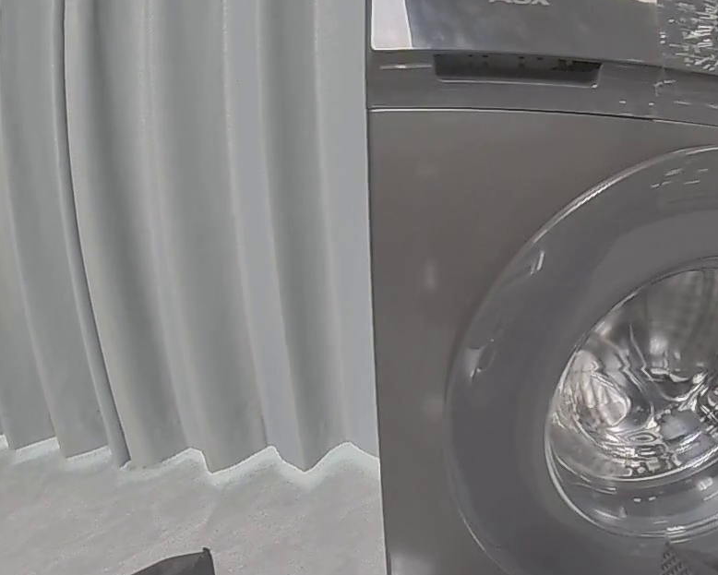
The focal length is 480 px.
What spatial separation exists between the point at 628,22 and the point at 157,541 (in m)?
1.055

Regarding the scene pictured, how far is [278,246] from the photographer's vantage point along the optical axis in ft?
2.958

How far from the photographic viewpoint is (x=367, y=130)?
34.8cm

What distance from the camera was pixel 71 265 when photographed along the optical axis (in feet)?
3.015

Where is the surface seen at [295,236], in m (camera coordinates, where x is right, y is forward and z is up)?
(-0.120, 0.913, 0.096)

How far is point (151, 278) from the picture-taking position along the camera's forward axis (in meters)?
0.991

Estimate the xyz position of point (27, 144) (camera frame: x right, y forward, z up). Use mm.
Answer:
(-707, 909, 305)

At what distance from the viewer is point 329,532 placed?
856 millimetres

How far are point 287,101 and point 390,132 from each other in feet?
1.893

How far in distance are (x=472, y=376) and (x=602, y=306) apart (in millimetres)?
113

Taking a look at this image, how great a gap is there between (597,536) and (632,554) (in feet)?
0.157

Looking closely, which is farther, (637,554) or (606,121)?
(637,554)

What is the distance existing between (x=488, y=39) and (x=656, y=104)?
0.437 feet

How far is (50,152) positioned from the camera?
89.8 cm

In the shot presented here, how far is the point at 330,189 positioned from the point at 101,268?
493 millimetres

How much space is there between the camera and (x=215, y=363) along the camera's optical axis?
1008 millimetres

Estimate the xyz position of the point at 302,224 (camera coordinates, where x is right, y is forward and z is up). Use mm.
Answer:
(-108, 916, 119)

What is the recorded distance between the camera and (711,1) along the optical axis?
0.273 meters

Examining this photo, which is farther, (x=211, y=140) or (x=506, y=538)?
(x=211, y=140)

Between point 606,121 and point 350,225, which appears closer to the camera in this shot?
point 606,121

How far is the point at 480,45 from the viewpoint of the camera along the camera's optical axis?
30.4cm

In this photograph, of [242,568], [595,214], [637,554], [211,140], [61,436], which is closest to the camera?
[595,214]

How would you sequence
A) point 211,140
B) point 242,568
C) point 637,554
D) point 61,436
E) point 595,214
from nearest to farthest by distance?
point 595,214, point 637,554, point 242,568, point 211,140, point 61,436
